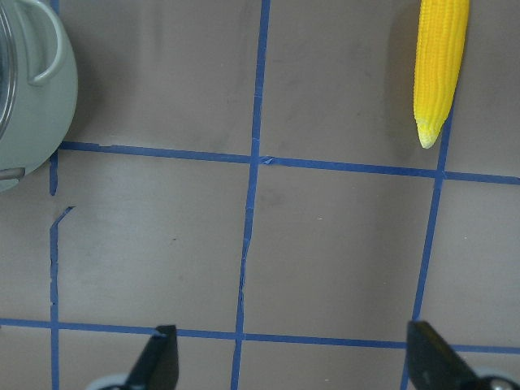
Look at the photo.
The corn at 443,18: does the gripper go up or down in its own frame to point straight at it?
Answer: up
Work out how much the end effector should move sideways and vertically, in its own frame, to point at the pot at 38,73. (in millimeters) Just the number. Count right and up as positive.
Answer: (-209, 147)
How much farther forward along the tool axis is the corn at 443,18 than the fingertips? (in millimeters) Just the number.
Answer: 271
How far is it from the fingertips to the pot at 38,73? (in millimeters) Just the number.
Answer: 314
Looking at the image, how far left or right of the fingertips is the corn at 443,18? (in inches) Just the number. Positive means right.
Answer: 7.1
